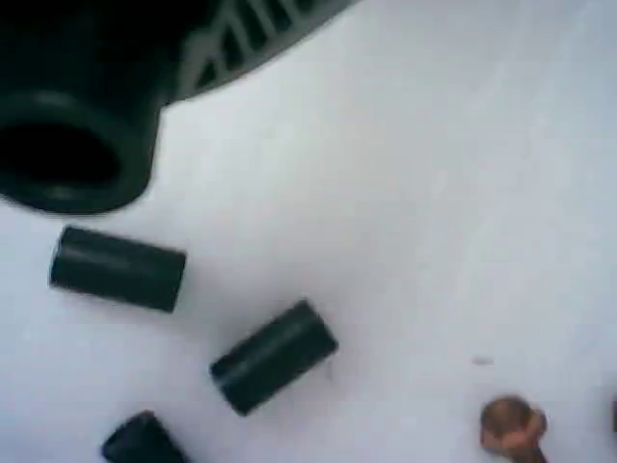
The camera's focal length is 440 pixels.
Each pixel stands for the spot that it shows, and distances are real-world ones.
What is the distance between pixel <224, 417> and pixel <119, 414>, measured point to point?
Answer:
6.3 centimeters
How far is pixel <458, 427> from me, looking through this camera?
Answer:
27.0 centimeters
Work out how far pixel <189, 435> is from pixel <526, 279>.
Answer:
23.6 centimeters
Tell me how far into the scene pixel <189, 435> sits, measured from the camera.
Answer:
26.4 centimeters
